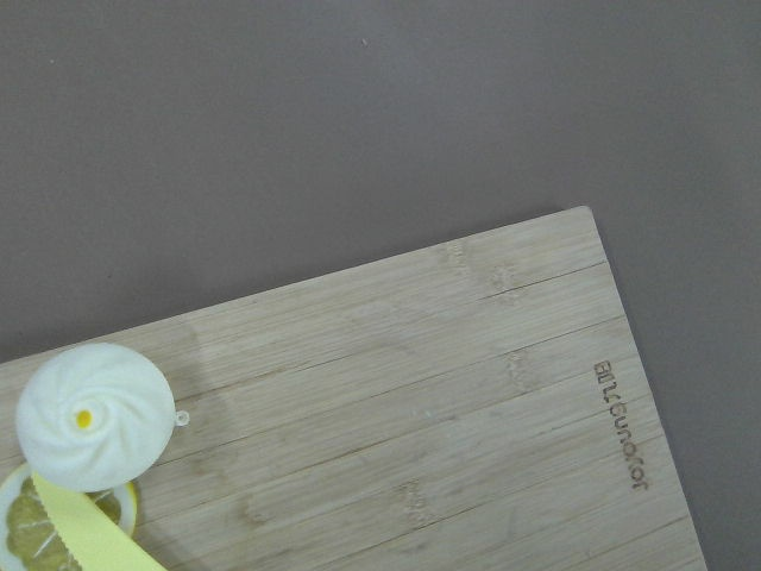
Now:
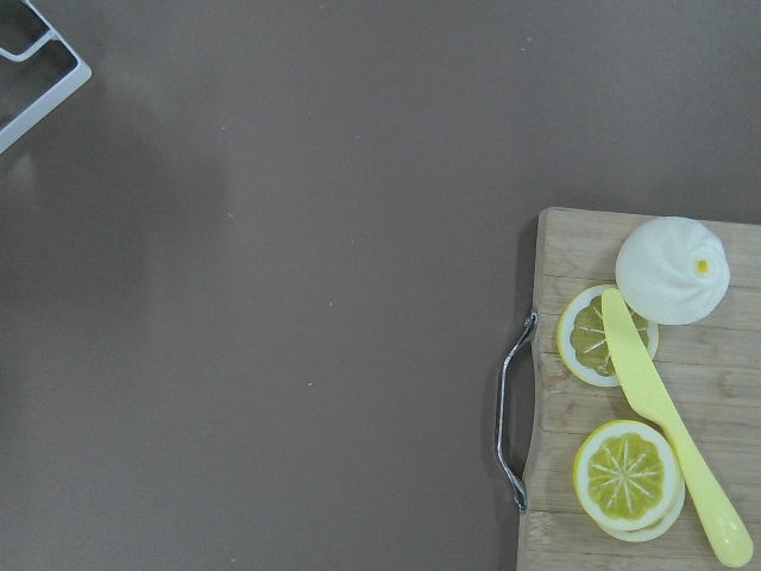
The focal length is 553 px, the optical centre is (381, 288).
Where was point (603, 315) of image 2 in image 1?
[42, 500]
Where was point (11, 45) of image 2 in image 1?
out of view
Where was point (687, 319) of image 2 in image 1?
[117, 480]
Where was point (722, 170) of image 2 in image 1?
[183, 243]
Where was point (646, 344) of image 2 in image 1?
[115, 514]
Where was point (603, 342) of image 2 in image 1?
[54, 534]
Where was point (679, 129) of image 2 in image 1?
[110, 212]
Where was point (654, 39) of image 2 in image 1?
[42, 115]
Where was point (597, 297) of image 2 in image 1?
[27, 480]
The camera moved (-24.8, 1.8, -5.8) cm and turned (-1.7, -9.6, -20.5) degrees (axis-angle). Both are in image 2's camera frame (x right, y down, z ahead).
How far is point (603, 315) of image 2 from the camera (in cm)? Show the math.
In image 1: (42, 500)
Lens distortion: small
Without the rotation = (42, 500) rotated by (1.7, 9.6, 20.5) degrees = (116, 360)
Shift in x = 116 - 603 = -487 px
Pixels from centre = 116 - 381 = -265 px
Depth = (focal length · move right - pixels from centre · move ahead) / shift = (553 · (-24.8) - (-265) · (-5.8)) / (-487) = (-13714.4 - 1537) / (-487) = -15251.4 / (-487) = 31.3 cm
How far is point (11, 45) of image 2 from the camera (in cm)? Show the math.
In image 1: out of view, so can't triangulate
Depth by eye ≈ 31.8 cm
